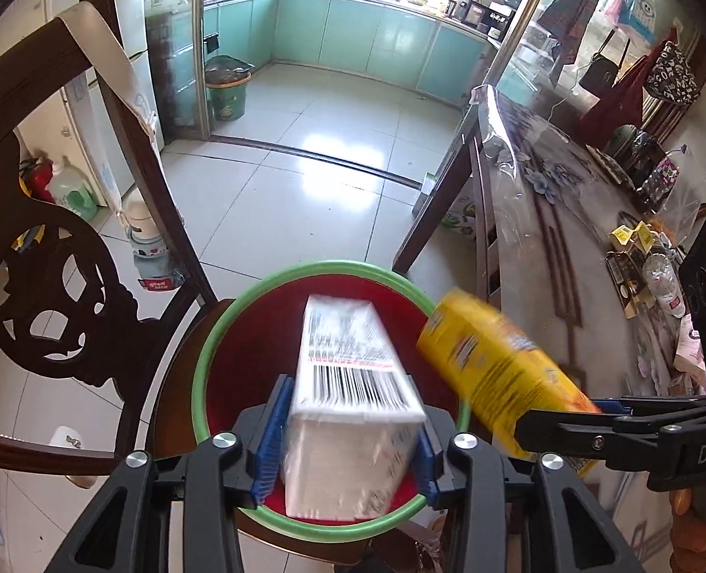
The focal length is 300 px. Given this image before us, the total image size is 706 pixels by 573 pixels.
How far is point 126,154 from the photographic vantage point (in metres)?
0.243

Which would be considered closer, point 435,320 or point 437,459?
point 437,459

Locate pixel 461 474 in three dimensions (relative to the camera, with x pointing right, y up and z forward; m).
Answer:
(0.028, -0.048, 0.063)

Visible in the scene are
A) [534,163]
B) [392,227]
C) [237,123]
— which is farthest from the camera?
[237,123]

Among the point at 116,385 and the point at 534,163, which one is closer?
the point at 116,385

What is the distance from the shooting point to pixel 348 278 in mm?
288

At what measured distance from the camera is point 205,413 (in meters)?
0.204

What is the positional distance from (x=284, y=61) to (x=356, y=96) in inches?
35.68

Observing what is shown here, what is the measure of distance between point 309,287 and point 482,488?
249 millimetres

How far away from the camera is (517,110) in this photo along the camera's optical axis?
1.635 feet

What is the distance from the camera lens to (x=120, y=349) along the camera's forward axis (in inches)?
11.54

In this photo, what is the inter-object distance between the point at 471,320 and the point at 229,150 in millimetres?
1550

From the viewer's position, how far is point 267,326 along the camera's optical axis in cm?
29.4

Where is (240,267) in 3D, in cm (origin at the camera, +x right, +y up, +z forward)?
(-39.8, 7.1, 102.2)

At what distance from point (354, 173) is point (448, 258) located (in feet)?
1.976

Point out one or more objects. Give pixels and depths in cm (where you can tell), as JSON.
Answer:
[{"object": "basin", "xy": [208, 352], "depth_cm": 22.8}, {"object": "white carton", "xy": [353, 402]}]

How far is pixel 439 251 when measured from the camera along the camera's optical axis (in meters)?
1.224

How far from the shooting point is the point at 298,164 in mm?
1359
